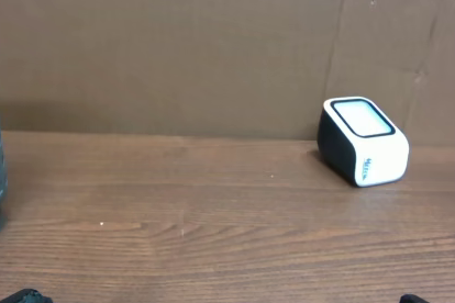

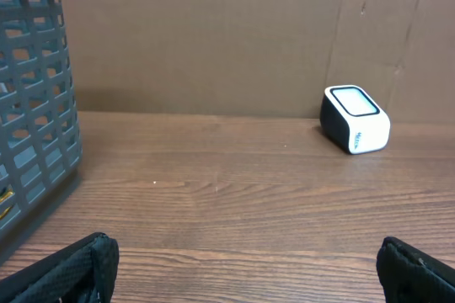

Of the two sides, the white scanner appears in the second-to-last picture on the right.
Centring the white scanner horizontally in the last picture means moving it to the left.
